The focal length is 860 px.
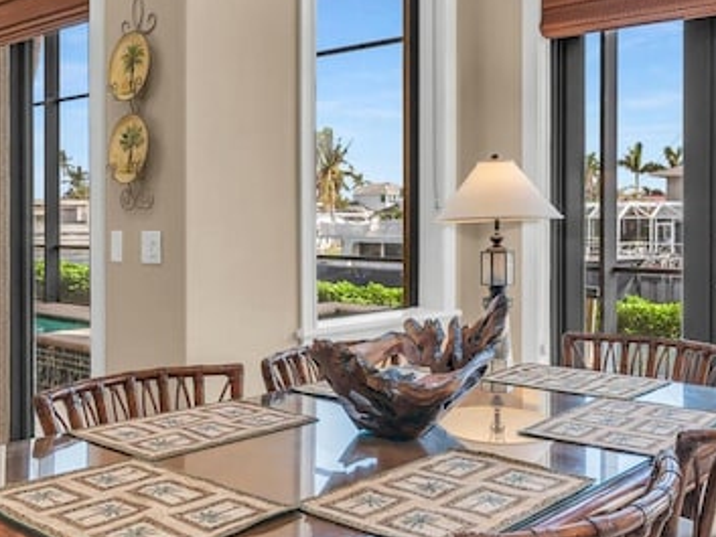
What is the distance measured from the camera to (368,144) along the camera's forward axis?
4.00 meters

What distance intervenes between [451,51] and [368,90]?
45cm

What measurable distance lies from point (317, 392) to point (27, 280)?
254 centimetres

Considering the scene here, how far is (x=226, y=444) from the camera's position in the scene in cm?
182

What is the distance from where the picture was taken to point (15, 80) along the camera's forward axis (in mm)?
4406

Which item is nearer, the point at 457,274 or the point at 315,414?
the point at 315,414

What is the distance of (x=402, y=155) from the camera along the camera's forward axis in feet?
13.7

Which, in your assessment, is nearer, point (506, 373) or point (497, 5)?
point (506, 373)

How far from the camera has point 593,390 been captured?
2352mm

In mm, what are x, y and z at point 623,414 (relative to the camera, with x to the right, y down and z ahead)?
(638, 349, 2053)

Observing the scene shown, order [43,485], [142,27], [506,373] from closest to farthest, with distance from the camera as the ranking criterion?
[43,485] < [506,373] < [142,27]

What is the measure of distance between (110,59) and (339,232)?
1253 mm

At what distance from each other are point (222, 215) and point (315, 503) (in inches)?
69.5

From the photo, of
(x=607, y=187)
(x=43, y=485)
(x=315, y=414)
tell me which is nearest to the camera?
(x=43, y=485)

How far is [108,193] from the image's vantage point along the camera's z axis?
3268 mm

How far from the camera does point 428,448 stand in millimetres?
1774

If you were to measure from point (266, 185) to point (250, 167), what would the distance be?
0.10 meters

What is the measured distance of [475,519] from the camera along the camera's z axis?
1.34 meters

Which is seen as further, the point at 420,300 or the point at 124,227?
the point at 420,300

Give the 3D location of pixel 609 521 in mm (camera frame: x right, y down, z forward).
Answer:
(306, 308, 1048)

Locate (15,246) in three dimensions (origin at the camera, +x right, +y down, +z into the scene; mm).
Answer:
(-1742, -117, 4408)

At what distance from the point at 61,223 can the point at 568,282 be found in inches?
97.2

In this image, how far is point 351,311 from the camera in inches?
155
